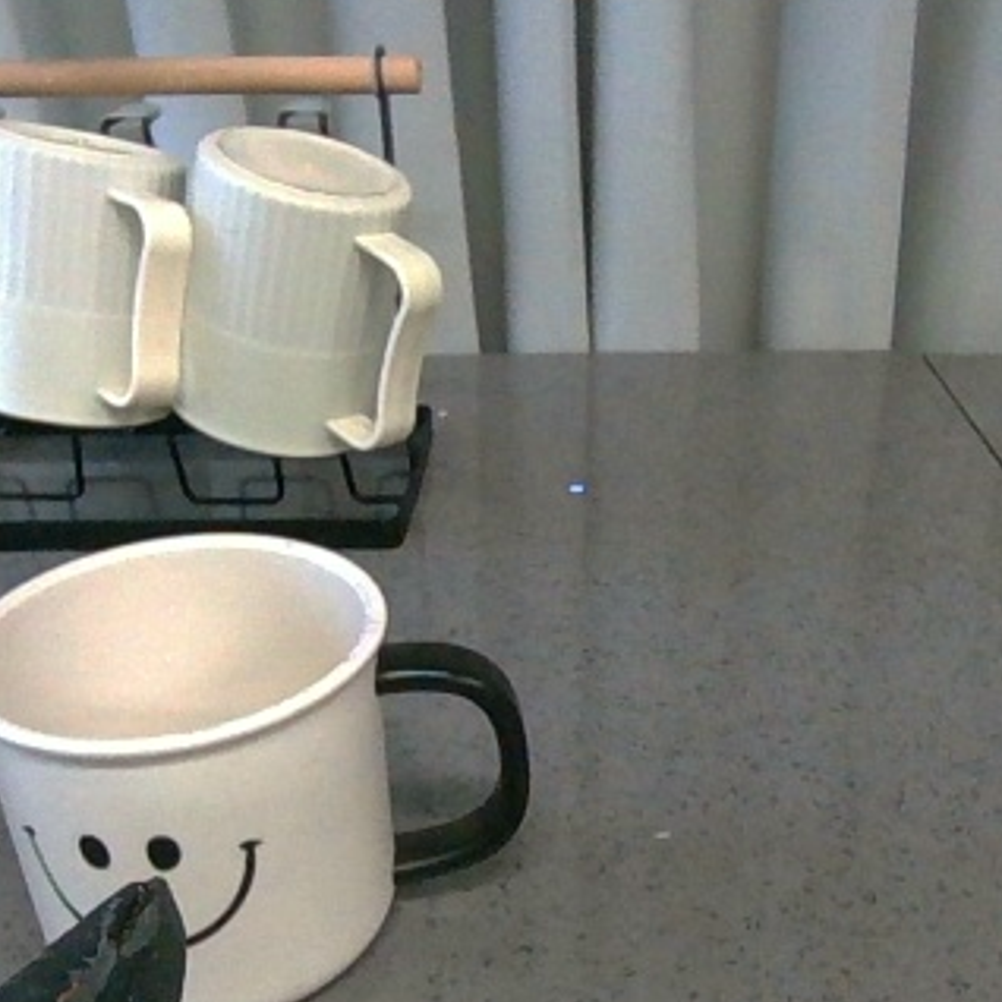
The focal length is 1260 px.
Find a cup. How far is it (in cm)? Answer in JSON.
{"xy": [174, 694], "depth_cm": 32.7}
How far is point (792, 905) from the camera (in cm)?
32.8
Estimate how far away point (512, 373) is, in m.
0.703
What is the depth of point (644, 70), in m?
0.651
